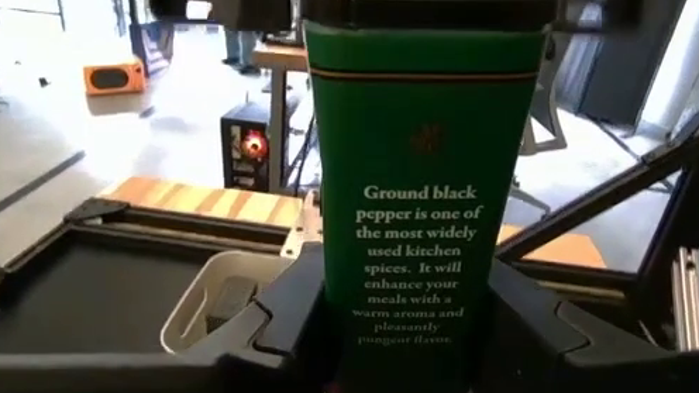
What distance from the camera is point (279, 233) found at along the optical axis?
2.053ft

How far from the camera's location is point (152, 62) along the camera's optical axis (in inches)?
155.43

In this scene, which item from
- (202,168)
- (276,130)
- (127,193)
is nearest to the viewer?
(127,193)

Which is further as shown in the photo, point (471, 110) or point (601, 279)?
point (601, 279)

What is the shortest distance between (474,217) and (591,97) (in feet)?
12.25

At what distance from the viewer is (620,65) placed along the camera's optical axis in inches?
123.83

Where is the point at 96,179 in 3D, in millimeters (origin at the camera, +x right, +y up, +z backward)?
(-1408, 95, -2515)

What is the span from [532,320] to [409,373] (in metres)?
0.03

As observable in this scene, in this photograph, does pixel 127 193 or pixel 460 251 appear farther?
pixel 127 193

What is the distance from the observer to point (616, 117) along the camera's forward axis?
3302mm

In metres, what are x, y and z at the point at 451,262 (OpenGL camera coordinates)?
(0.016, -0.010, -0.073)

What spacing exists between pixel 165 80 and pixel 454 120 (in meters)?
4.50

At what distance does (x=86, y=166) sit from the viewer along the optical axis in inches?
103.99

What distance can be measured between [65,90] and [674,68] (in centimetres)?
465.6

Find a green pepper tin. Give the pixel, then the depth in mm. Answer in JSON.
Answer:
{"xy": [416, 157], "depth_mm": 64}

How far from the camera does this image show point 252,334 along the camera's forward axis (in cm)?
6.3

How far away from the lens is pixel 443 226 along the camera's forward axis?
6.9 cm

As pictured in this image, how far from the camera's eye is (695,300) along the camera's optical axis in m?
0.47
